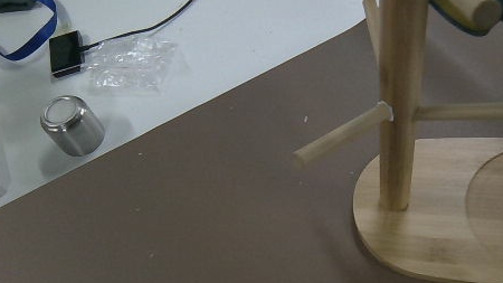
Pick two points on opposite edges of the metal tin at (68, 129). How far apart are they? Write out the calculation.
Actual size ~ 5.7 cm
Edges: (54, 142), (91, 110)
Apparent size = sqrt((91 - 54)**2 + (142 - 110)**2) = 49 px
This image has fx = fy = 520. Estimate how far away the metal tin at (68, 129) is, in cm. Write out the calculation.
Depth = focal length * actual size / apparent size = 520 * 5.7 / 49 = 60.5 cm
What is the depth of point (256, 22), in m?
0.716
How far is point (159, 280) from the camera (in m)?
0.430
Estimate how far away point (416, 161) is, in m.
0.447
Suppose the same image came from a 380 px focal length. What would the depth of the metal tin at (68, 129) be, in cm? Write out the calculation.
Depth = focal length * actual size / apparent size = 380 * 5.7 / 49 = 44.2 cm
